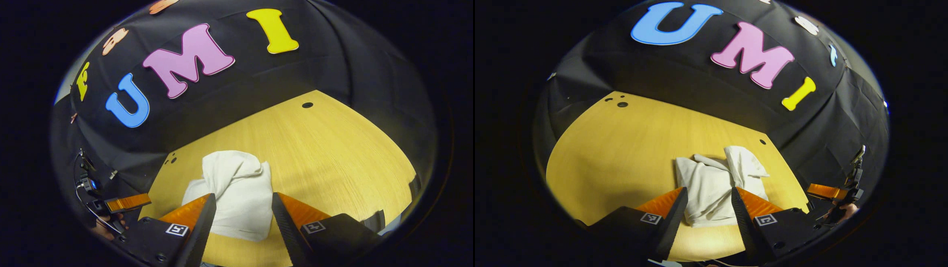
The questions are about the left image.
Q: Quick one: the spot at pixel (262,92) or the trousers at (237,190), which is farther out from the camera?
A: the spot at pixel (262,92)
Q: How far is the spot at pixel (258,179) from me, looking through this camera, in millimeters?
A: 327 mm
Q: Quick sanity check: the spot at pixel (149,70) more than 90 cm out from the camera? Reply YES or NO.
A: NO
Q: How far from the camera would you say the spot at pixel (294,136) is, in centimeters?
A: 43.6 cm
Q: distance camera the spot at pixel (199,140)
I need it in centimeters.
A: 82.1 cm
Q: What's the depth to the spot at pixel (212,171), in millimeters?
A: 362 mm
